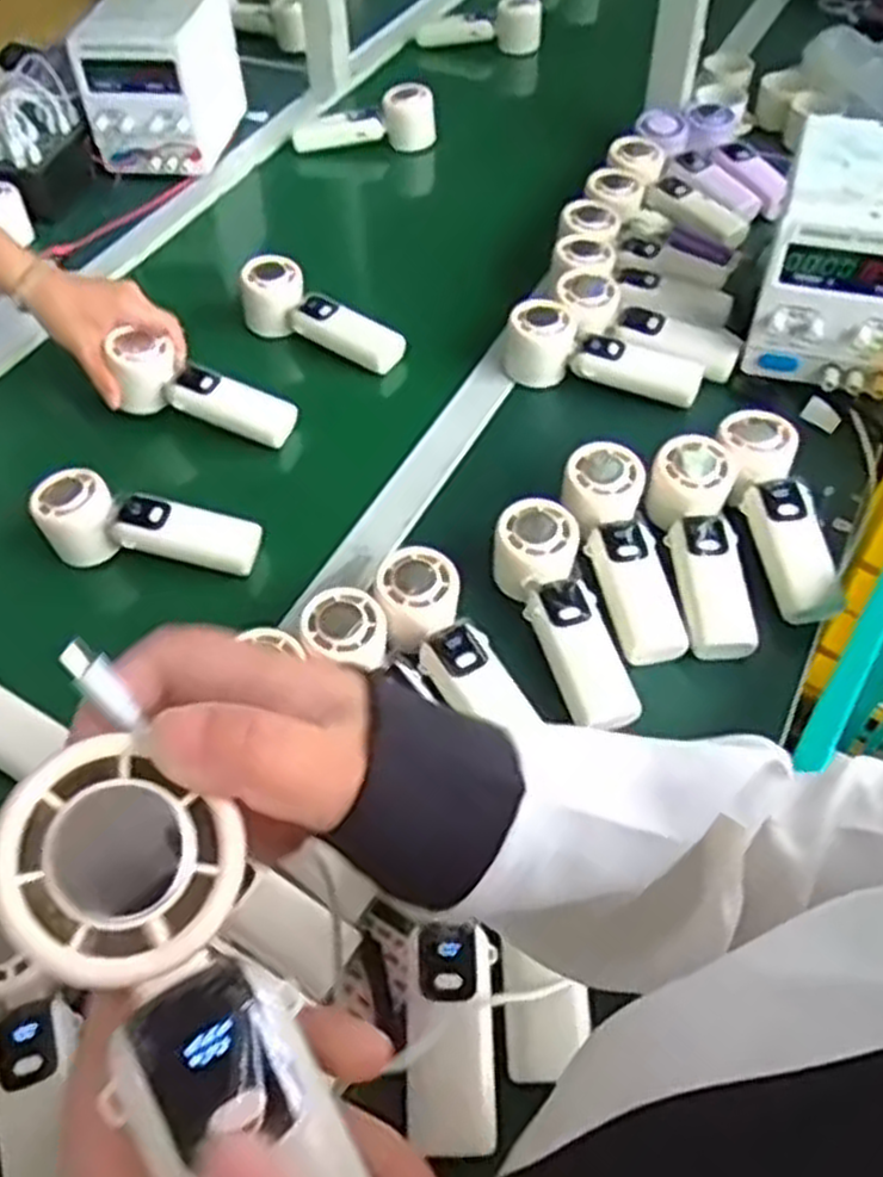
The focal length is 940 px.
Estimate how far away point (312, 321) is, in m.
0.83
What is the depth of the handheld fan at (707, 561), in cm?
67.4
